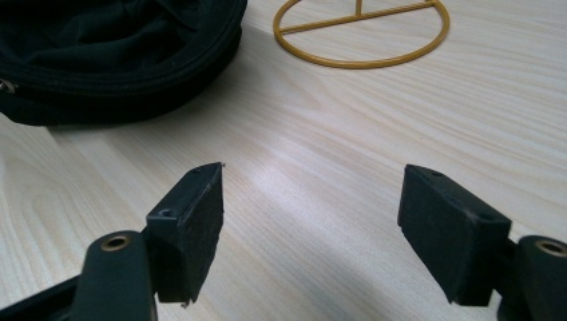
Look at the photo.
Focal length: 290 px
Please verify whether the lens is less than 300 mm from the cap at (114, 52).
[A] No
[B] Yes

B

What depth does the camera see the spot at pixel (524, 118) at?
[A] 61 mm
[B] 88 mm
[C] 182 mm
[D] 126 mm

C

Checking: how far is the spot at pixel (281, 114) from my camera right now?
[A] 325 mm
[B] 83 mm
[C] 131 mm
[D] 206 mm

D

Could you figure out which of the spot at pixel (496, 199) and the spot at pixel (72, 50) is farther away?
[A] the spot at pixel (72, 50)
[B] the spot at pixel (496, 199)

A

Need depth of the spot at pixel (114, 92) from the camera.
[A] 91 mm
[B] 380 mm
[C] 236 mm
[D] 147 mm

D

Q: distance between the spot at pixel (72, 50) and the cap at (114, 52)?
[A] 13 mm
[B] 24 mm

B

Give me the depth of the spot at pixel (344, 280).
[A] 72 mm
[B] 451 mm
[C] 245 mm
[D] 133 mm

D

